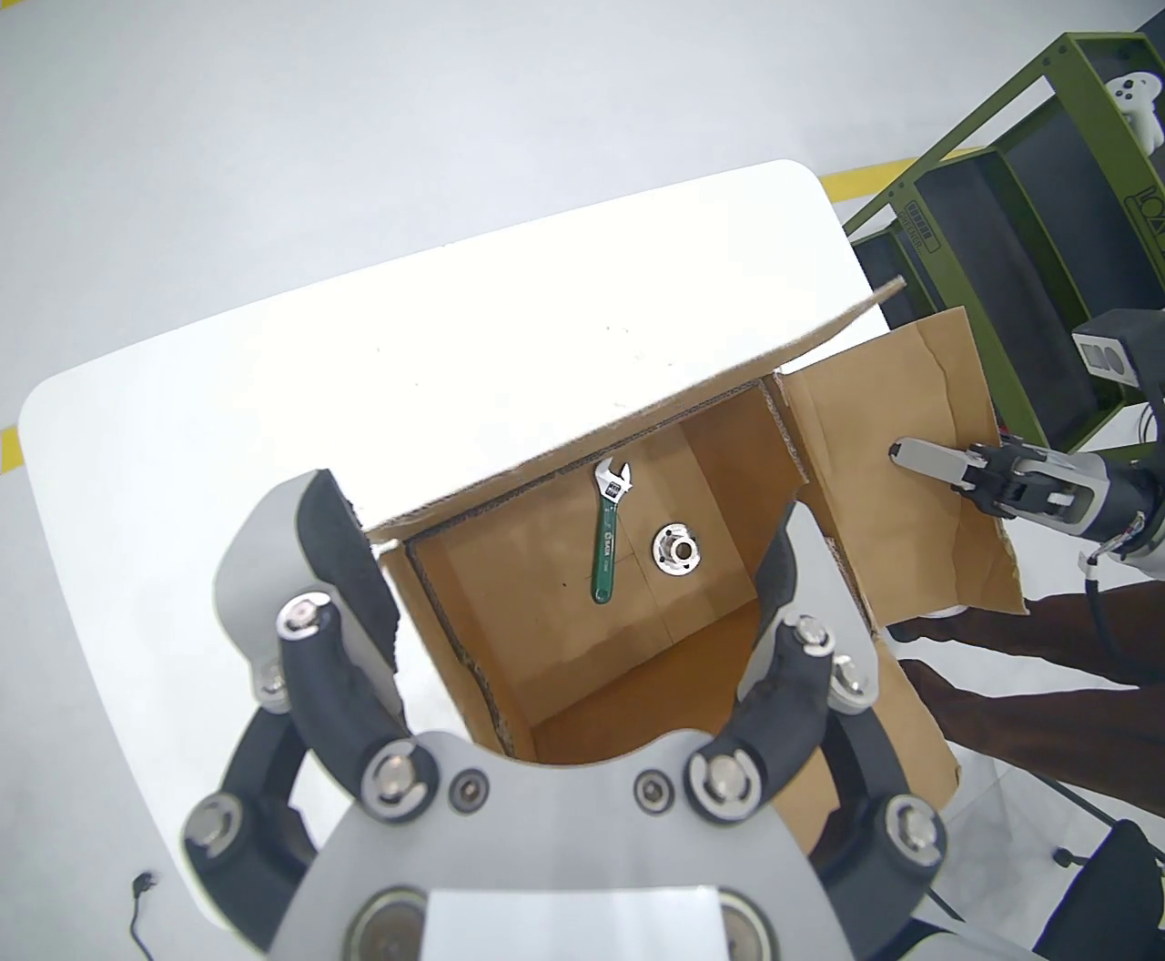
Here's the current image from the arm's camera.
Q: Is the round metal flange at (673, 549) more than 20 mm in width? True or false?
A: True.
